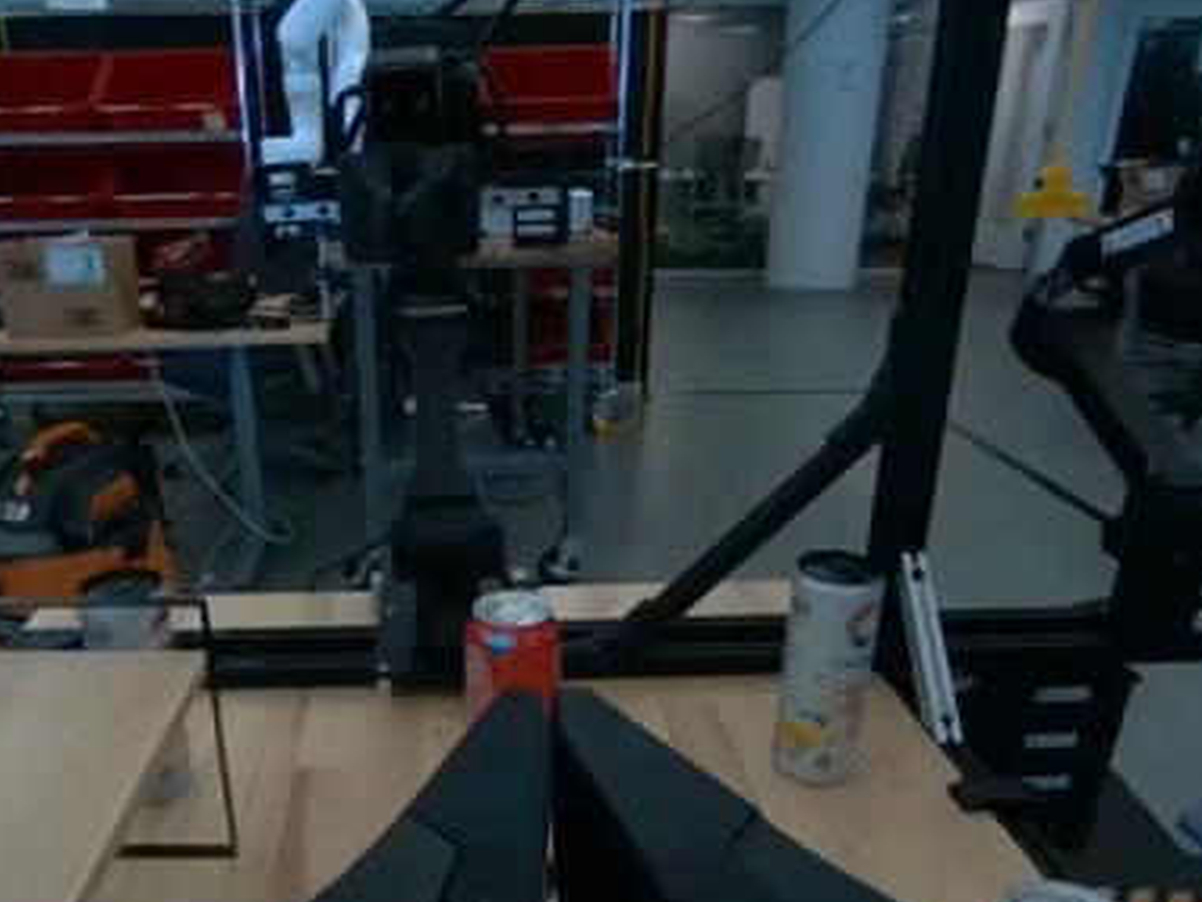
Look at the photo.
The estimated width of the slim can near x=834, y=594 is 5.6 cm.
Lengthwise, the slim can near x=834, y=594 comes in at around 16.2 cm.
